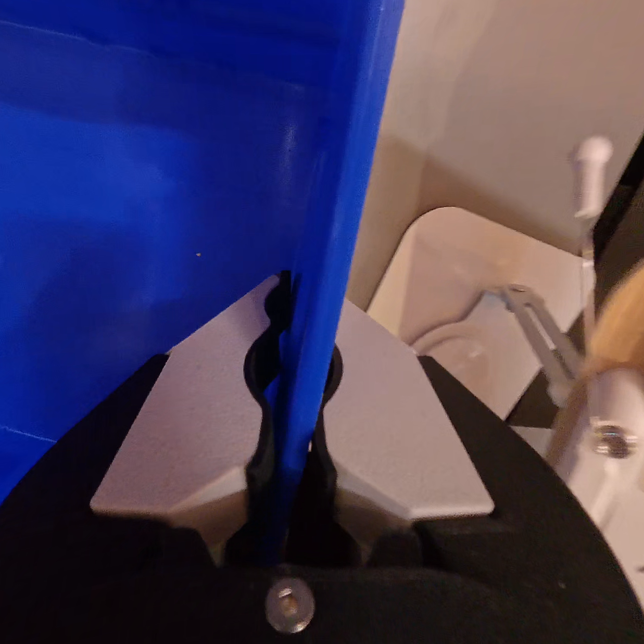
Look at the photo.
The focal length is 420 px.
For this image, determine the depth of the blue bin located at 39,140. Reply in plain English.

The distance from the camera to the blue bin located at 39,140 comes out to 150mm.

Can you measure the spot at 431,385 to the blue bin located at 39,140? Reply in plain English.

The direct distance between the spot at 431,385 and the blue bin located at 39,140 works out to 165mm.

how far is the spot at 495,368 from the spot at 634,294 in real life
Reply in plain English.

Taking depth into account, the spot at 634,294 and the spot at 495,368 are 221mm apart.

Okay, the spot at 634,294 versus the spot at 131,268: which one's closer to the camera? Reply in plain English.

Comparing the spot at 634,294 with the spot at 131,268, the nearer to the camera is the spot at 634,294.

Find the distance between the spot at 379,93 and the spot at 319,379. Reply in plain English.

The distance separating the spot at 379,93 and the spot at 319,379 is roughly 50mm.

Tell me the distance between the camera and the spot at 431,385. Reply in plain English.

The photo places the spot at 431,385 at a depth of 88mm.

